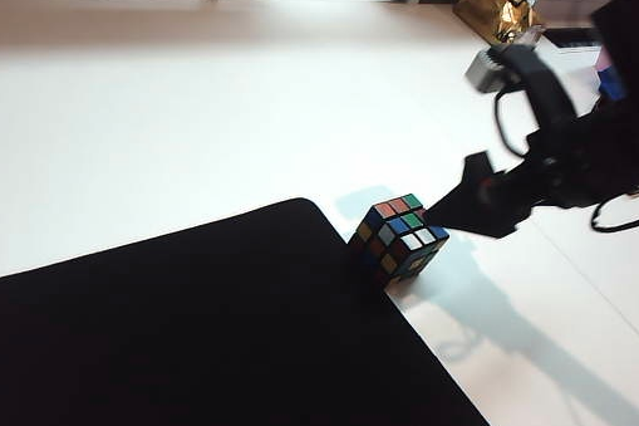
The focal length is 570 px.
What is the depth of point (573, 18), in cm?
129.1
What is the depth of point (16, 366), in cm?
35.8
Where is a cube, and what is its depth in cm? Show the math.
Location: (392, 243)
Endpoints: (369, 210), (422, 268)
Span in the image = sqrt((422 - 369)**2 + (268 - 210)**2) = 79 px
True span ~ 7.6 cm
Distance from the camera = focal length * true span / span in the image = 570 * 7.6 / 79 = 54.8 cm
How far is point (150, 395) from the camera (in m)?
0.38
